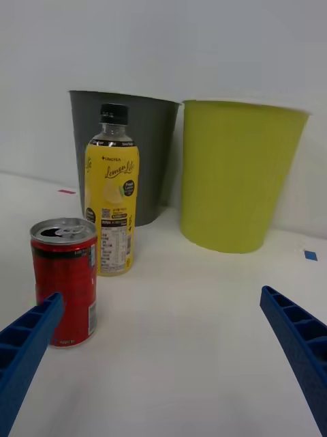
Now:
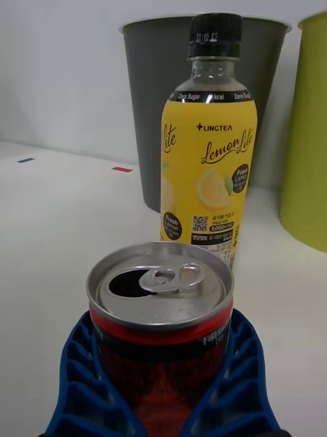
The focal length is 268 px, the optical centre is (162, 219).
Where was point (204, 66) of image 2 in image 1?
[108, 127]
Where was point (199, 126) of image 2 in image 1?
[103, 157]
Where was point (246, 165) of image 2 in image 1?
[131, 181]
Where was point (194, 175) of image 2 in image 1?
[101, 184]
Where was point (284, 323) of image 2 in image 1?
[162, 282]
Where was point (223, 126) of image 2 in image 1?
[115, 158]
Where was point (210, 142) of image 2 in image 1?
[109, 166]
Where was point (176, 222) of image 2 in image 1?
[92, 213]
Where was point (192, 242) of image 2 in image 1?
[102, 225]
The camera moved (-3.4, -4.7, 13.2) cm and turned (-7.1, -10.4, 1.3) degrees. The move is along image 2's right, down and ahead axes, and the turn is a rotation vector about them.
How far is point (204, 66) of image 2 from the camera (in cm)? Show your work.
Same point in image 1: (108, 127)
Lens distortion: small
With the camera's turn undone = (108, 127) rotated by (7.1, 10.4, -1.3) degrees = (153, 91)
Disparity in x = 153 − 204 = -51 px
Pixels from centre = 153 − 162 = -9 px
Depth = (focal length × move right − pixels from centre × move ahead) / disparity = (268 × (-3.4) − (-9) × 13.2) / (-51) = (-911.2 − (-118.8)) / (-51) = -792.4 / (-51) = 15.5 cm
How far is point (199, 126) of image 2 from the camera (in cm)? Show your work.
Same point in image 1: (103, 157)
Lens distortion: small
With the camera's turn undone = (103, 157) rotated by (7.1, 10.4, -1.3) degrees = (150, 124)
Disparity in x = 150 − 199 = -49 px
Pixels from centre = 150 − 162 = -12 px
Depth = (focal length × move right − pixels from centre × move ahead) / disparity = (268 × (-3.4) − (-12) × 13.2) / (-49) = (-911.2 − (-158.4)) / (-49) = -752.8 / (-49) = 15.4 cm
